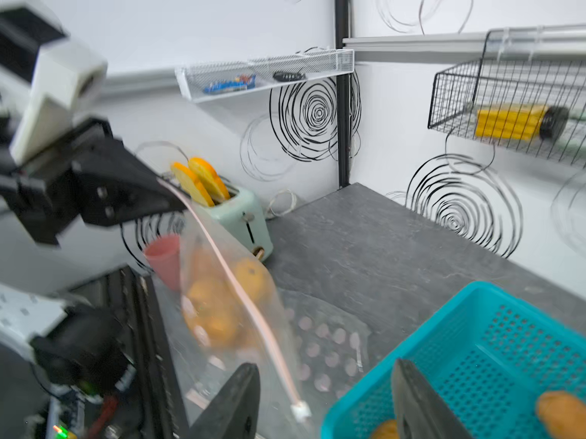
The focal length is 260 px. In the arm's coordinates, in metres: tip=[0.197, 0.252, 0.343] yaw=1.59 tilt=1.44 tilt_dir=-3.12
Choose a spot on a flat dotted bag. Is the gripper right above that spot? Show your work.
Flat dotted bag: pixel (323, 347)
Where the gripper would land: below the image
Error right in the image: about -0.020 m
Error up in the image: about 0.216 m
Image right, in the arm's axes = (cos(yaw), sin(yaw)) = (cos(1.59), sin(1.59)) = (-0.019, 1.000)
Image up, in the arm's axes = (-sin(yaw), cos(yaw)) = (-1.000, -0.019)
Move = error right * image right + error up * image up = -0.020 * (-0.019, 1.000) + 0.216 * (-1.000, -0.019) = (-0.216, -0.024) m
Target = tip + move = (0.197, 0.252) + (-0.216, -0.024) = (-0.019, 0.228) m
Length of the move = sqrt((-0.216)^2 + (-0.024)^2) = 0.217 m
Lined up (within 0.02 m)? 0.217 >= 0.02, so no
